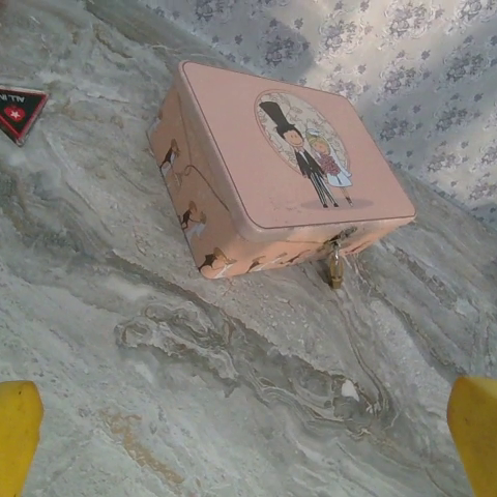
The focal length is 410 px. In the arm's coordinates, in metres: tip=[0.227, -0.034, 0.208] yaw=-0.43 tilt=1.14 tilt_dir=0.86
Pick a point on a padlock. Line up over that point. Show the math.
Padlock: pixel (335, 269)
Spot straight below the gripper: (63, 478)
Error right in the picture ≈ 0.214 m
Error up in the picture ≈ 0.198 m
Picture right, in the arm's axes = (cos(yaw), sin(yaw)) = (cos(-0.43), sin(-0.43)) = (0.909, -0.417)
Picture up, in the arm's axes = (-sin(yaw), cos(yaw)) = (0.417, 0.909)
Move = error right · picture right + error up · picture up = 0.214 · (0.909, -0.417) + 0.198 · (0.417, 0.909) = (0.277, 0.091) m
Goal = tip + move = (0.227, -0.034) + (0.277, 0.091) = (0.504, 0.057) m
Length of the move = √(0.277² + 0.091²) = 0.292 m
Lined up already (within 0.02 m)? 0.292 ≥ 0.02, so no
